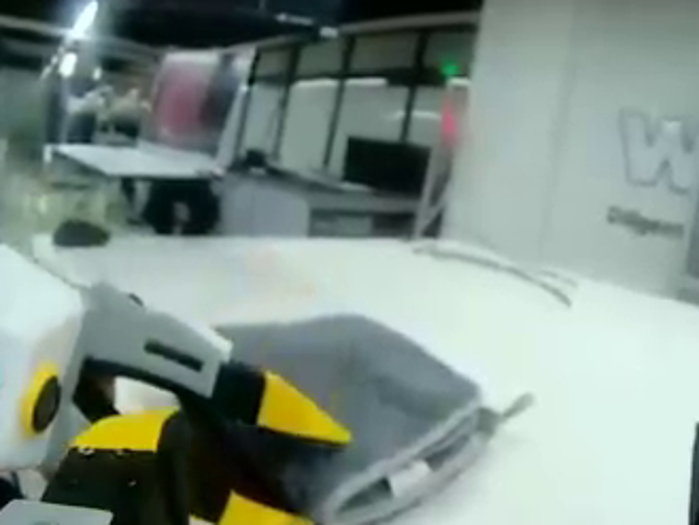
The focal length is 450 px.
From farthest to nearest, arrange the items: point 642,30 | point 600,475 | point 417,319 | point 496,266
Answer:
point 642,30 → point 496,266 → point 417,319 → point 600,475

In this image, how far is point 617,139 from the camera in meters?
2.389

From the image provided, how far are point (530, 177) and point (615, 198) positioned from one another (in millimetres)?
568

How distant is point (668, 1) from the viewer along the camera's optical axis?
6.673ft

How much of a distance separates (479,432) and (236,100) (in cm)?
74.1

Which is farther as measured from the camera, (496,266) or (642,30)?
(642,30)

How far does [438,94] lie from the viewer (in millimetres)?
3653

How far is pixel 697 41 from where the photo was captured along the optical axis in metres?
1.946

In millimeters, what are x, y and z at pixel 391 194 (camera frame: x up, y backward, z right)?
(452, -2986, 282)

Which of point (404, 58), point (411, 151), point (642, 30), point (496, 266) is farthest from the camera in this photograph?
point (404, 58)

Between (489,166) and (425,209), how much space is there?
0.519m

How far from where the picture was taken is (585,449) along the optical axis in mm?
319

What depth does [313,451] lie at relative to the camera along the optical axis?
21.5cm

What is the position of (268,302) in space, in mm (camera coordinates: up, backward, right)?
(-53, -581, -105)

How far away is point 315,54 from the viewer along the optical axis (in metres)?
4.713

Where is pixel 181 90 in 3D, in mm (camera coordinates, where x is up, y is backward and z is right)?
(372, -921, -392)

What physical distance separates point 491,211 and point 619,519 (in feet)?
9.089

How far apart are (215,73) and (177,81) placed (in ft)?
0.479

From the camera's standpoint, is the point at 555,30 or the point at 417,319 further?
the point at 555,30

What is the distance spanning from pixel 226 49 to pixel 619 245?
252.2 centimetres

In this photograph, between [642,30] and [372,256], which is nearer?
[372,256]

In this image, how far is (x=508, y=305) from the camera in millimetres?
744

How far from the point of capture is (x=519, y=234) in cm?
273.1
